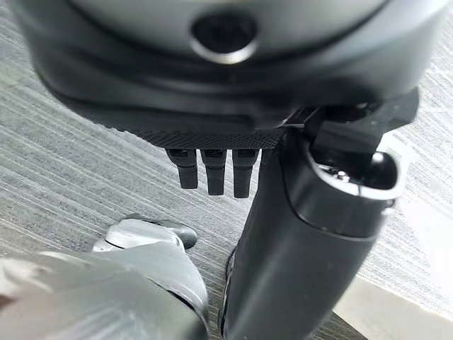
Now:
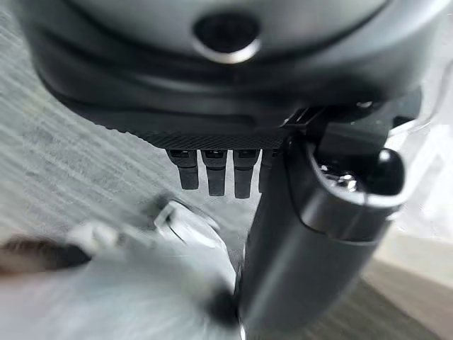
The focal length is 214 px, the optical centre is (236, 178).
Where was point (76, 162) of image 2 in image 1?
[41, 227]
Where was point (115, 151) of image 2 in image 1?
[83, 211]
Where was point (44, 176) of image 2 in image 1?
[8, 244]
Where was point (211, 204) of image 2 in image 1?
[190, 258]
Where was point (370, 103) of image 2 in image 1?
on the gripper
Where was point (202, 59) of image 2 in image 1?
on the gripper
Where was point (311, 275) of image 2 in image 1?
on the gripper
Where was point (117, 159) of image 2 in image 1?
[85, 219]
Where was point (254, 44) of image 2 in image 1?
moved
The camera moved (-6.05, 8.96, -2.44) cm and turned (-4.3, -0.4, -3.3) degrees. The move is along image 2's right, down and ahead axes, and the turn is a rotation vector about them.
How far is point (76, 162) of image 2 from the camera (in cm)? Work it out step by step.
Match in image 1: (41, 227)
Lens distortion: small
Corrected for the turn = (41, 227) rotated by (4.3, 0.4, 3.3) degrees = (44, 199)
Parallax in y = 199 - 162 = 37 px
Pixels from centre = 199 - 178 = 21 px
Depth = (focal length · move down - pixels from centre · move ahead) / parallax = (214 · 8.96 - 21 · (-2.44)) / 37 = (1917.44 - (-51.24)) / 37 = 1968.68 / 37 = 53.2 cm
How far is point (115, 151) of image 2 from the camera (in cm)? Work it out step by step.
Match in image 1: (83, 211)
Lens distortion: small
Corrected for the turn = (83, 211) rotated by (4.3, 0.4, 3.3) degrees = (85, 186)
Parallax in y = 186 - 151 = 35 px
Pixels from centre = 186 - 178 = 8 px
Depth = (focal length · move down - pixels from centre · move ahead) / parallax = (214 · 8.96 - 8 · (-2.44)) / 35 = (1917.44 - (-19.52)) / 35 = 1936.96 / 35 = 55.3 cm
